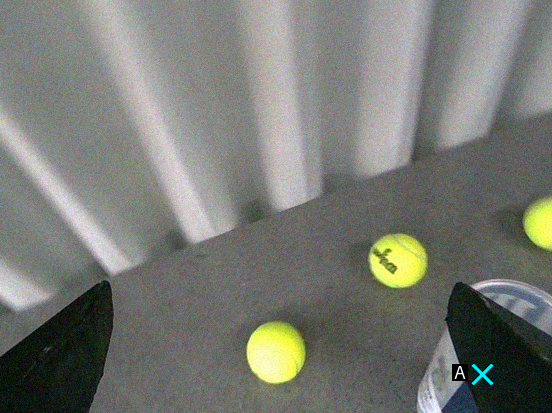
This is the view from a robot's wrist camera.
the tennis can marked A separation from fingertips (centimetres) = 4.8
